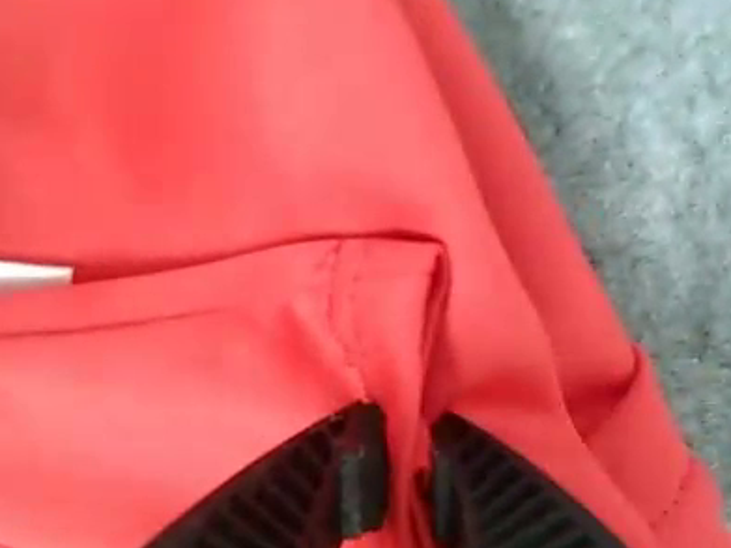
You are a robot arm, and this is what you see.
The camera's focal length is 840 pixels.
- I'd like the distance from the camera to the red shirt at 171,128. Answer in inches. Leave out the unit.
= 5.4
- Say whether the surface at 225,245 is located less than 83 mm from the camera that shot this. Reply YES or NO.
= NO
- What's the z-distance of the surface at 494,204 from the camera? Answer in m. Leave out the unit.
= 0.138
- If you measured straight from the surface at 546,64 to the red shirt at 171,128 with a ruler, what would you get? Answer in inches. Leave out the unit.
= 2.4
